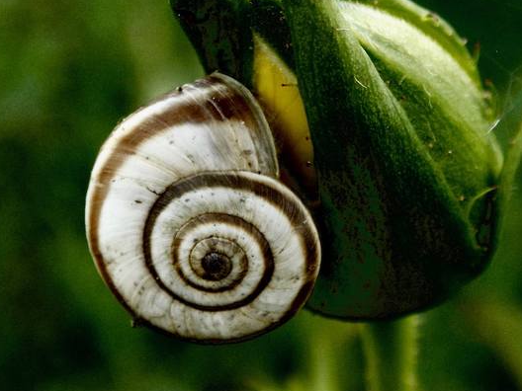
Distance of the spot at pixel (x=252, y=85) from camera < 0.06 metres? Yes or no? no
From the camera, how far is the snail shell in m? 0.099 metres
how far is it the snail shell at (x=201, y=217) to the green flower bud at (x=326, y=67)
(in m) 0.012 metres
